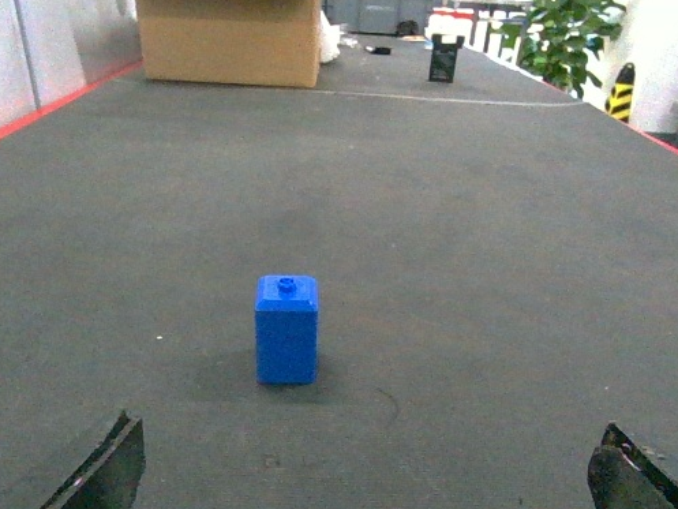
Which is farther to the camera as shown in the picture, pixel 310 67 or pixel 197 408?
pixel 310 67

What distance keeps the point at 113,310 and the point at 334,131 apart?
70.7cm

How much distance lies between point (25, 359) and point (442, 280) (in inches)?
15.72

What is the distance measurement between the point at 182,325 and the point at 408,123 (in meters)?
0.861

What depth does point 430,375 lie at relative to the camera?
439mm

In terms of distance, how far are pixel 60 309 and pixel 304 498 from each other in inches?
12.16

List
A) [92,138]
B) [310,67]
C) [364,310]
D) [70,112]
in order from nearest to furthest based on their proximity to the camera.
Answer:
1. [364,310]
2. [92,138]
3. [70,112]
4. [310,67]

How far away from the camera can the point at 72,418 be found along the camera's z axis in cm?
37.8

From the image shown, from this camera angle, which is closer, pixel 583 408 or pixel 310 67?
pixel 583 408

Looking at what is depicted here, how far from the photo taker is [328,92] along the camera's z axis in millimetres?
1486

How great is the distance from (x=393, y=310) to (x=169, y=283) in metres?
0.225

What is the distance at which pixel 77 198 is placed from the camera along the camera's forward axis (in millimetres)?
744

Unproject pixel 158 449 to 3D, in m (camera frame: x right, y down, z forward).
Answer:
(-0.120, 0.130, 0.356)

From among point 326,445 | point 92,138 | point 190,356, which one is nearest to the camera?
point 326,445

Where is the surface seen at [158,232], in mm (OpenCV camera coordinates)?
(-216, -26, 661)

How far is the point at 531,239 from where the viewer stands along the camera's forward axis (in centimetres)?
69.9

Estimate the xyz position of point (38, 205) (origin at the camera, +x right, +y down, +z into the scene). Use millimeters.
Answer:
(-394, -65, 719)

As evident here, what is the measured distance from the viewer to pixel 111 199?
29.30 inches

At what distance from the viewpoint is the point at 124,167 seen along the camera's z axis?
87.0cm

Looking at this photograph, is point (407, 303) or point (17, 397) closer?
point (17, 397)

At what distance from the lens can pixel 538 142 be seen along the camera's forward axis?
112.6 cm

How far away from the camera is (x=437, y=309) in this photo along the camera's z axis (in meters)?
0.534

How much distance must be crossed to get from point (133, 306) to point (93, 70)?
116.8cm
